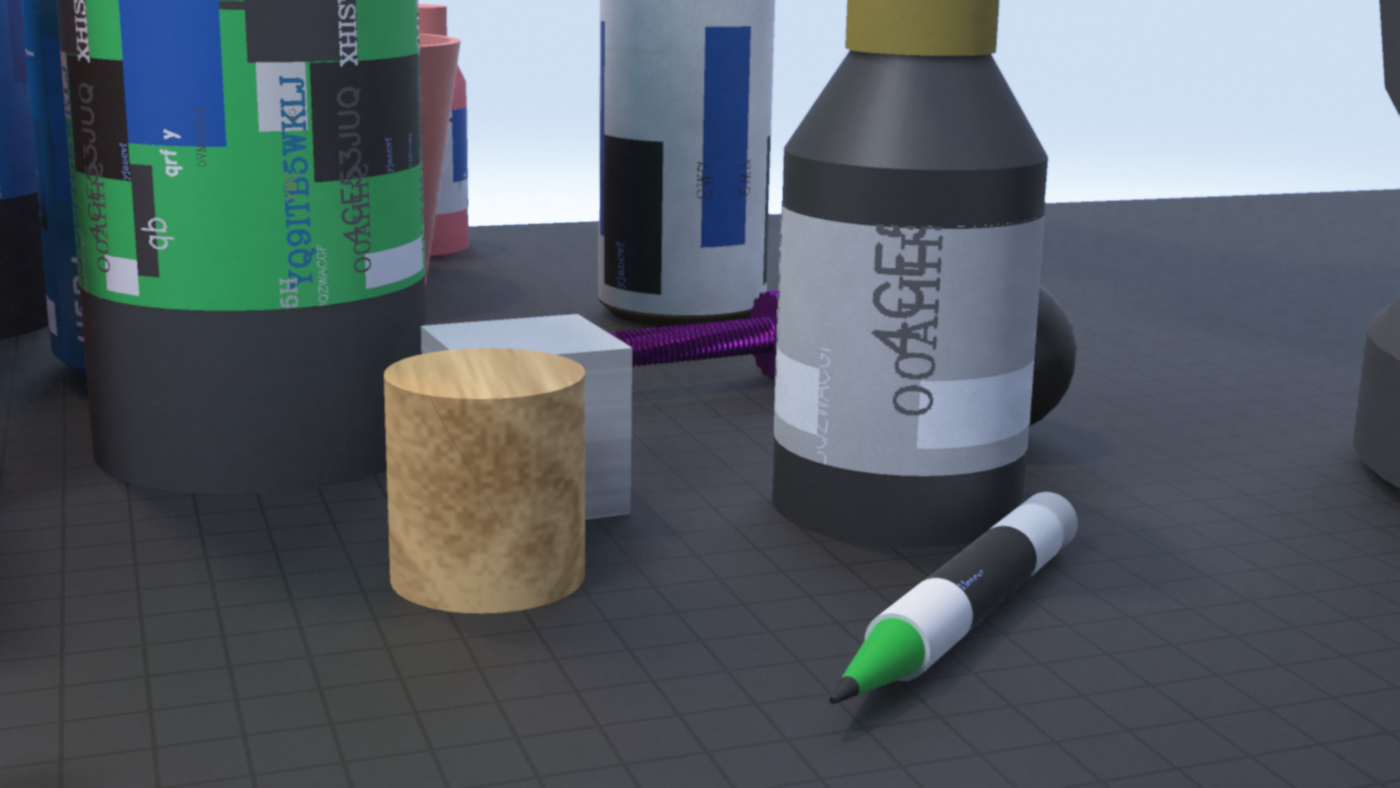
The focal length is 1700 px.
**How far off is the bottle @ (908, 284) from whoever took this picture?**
12.8 inches

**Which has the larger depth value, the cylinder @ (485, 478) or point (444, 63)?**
Point (444, 63)

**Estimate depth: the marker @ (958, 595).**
11.3 inches

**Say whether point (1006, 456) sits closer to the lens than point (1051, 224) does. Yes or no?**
Yes

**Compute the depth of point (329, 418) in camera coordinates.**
14.3 inches

